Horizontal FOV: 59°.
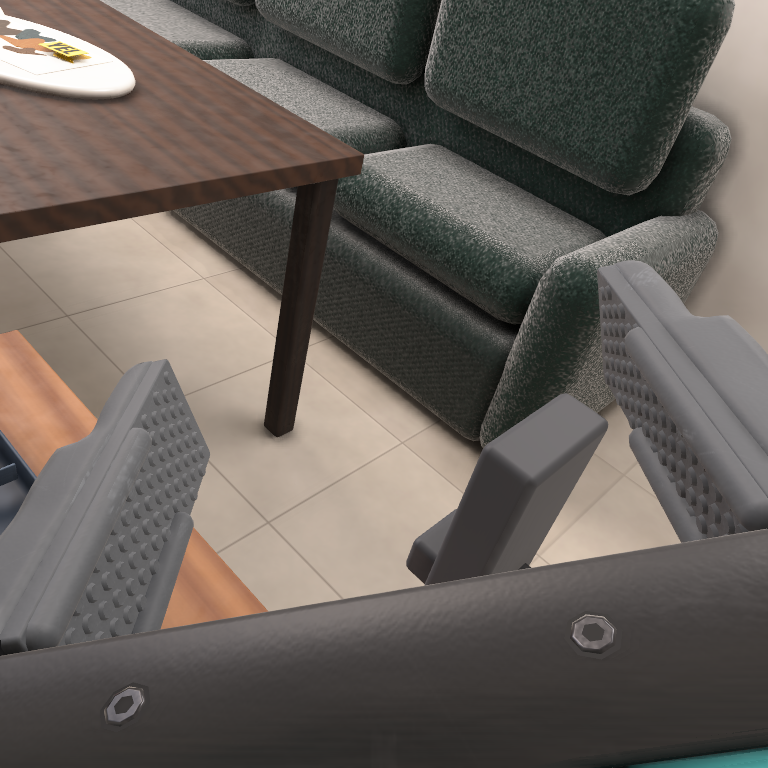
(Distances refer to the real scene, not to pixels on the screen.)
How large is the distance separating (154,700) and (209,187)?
1.07m

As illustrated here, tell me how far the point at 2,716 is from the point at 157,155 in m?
1.13

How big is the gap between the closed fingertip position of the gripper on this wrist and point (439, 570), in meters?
0.11

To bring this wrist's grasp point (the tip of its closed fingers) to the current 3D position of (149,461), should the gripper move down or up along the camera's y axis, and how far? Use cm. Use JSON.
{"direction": "down", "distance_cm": 1.9}

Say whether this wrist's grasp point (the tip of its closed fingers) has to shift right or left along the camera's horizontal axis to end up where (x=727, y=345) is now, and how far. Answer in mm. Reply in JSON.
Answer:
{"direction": "right", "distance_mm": 53}

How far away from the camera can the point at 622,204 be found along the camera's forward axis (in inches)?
72.19

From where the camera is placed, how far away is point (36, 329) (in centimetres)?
182.9

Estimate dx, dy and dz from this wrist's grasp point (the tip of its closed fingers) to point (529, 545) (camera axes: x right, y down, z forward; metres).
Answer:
(0.052, 0.062, 0.091)

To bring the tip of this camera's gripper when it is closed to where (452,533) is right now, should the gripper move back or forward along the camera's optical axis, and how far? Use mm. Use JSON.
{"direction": "forward", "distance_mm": 72}

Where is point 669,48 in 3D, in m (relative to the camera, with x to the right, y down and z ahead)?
(0.643, -0.756, 1.522)

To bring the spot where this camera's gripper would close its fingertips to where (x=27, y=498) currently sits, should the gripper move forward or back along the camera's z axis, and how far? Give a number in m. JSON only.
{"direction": "back", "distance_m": 0.039}

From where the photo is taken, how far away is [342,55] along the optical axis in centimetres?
221.0

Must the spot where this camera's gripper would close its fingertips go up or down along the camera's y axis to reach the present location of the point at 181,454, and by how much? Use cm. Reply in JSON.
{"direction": "down", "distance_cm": 1.9}

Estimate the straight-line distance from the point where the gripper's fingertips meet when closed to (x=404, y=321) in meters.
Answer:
1.67

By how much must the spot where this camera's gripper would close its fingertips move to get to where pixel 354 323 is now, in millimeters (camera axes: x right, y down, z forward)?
(-87, -172, 1805)

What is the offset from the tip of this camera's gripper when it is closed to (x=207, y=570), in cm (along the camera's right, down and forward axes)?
(-12.8, 13.8, 33.2)

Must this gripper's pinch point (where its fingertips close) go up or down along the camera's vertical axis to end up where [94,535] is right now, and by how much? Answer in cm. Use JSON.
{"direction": "down", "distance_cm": 2.7}

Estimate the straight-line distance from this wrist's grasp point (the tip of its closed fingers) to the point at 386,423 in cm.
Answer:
169.0

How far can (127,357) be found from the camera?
1820mm

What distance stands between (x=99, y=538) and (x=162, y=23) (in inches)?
115.66
